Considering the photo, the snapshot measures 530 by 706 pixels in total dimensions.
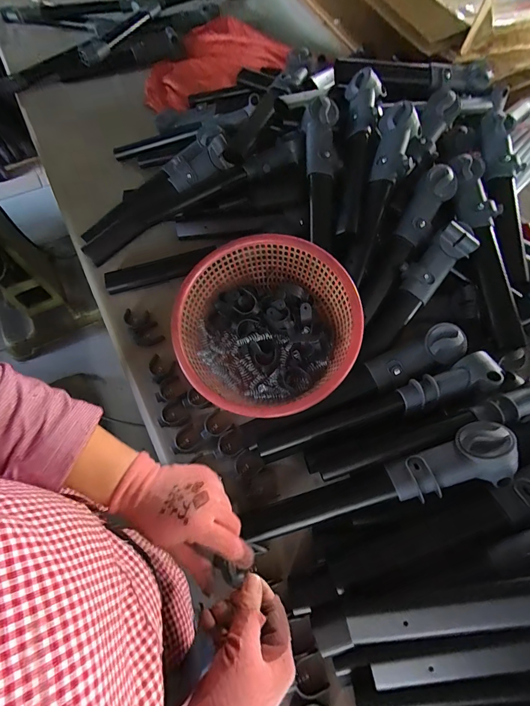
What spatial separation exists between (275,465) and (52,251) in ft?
4.935

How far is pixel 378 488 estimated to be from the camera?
1.501 ft

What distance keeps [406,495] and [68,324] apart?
1432mm

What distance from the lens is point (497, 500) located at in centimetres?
43.2

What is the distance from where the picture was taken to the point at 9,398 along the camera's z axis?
1.018 ft

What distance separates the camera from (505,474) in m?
0.427

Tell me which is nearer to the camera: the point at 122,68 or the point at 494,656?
the point at 494,656

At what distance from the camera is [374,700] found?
0.394 metres

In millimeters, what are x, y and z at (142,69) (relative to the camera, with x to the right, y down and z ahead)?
(-384, -892, 1072)

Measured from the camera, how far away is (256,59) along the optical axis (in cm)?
107.4

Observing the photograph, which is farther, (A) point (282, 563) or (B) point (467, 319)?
(B) point (467, 319)

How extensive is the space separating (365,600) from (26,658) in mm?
370

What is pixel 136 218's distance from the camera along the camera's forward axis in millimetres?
723

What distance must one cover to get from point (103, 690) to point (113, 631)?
34 millimetres

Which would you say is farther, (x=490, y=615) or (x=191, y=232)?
(x=191, y=232)

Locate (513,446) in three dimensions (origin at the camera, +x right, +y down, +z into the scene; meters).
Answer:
(0.309, 0.116, 0.424)

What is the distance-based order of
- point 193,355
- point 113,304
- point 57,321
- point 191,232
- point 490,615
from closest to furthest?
point 490,615 → point 193,355 → point 113,304 → point 191,232 → point 57,321

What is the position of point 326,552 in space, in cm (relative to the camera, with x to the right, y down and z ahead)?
(8.7, 28.2, 48.3)

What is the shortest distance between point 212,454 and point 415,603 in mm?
324

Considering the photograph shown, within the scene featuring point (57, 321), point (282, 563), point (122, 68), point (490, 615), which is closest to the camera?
point (490, 615)

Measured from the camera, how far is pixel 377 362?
0.556 m

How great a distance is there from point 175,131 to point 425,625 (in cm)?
105.2

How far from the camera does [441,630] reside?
14.59 inches
